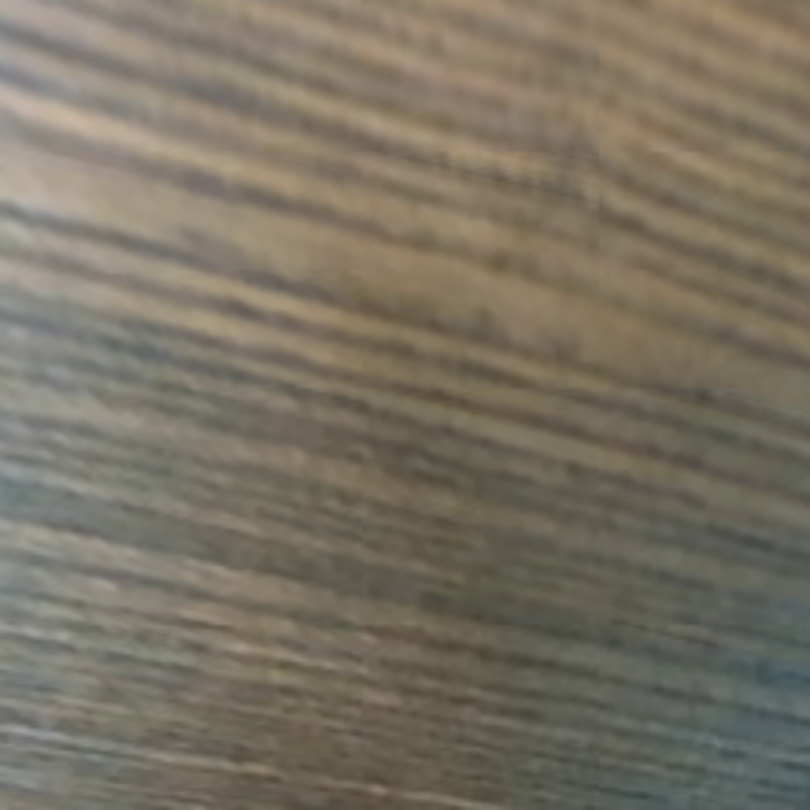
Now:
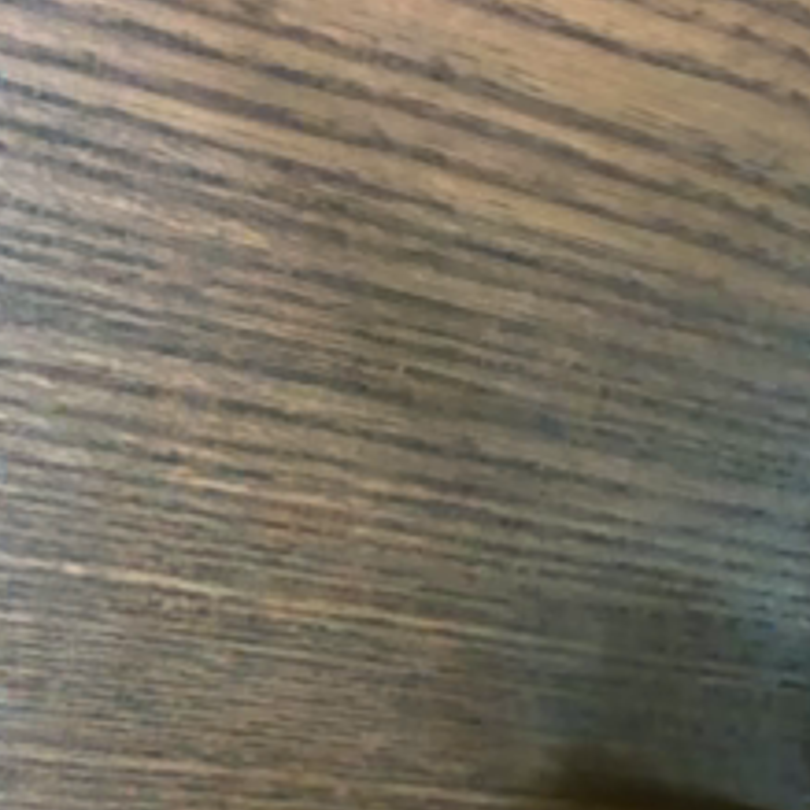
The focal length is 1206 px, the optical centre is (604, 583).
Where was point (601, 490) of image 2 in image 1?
[803, 725]
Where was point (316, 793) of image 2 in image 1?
out of view
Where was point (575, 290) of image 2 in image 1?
[794, 563]
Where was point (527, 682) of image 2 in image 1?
out of view
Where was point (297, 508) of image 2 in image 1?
[560, 739]
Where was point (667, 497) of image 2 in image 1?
out of view
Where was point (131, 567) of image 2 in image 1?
[425, 786]
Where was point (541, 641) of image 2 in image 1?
out of view
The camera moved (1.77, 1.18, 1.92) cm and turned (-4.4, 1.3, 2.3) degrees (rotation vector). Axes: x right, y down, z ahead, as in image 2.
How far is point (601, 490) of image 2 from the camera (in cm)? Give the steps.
Match in image 1: (803, 725)
Lens distortion: small
Without the rotation = (803, 725) rotated by (4.4, -1.3, -2.3) degrees = (778, 624)
Shift in x = 778 - 601 = 177 px
Pixels from centre = 778 - 604 = 174 px
Depth = (focal length * move right - pixels from centre * move ahead) / shift = (1206 * 1.77 - 174 * 1.92) / 177 = (2134.62 - 334.08) / 177 = 1800.54 / 177 = 10.2 cm
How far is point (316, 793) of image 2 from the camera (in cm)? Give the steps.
Match in image 1: out of view, so can't triangulate
Depth ~ 10.0 cm
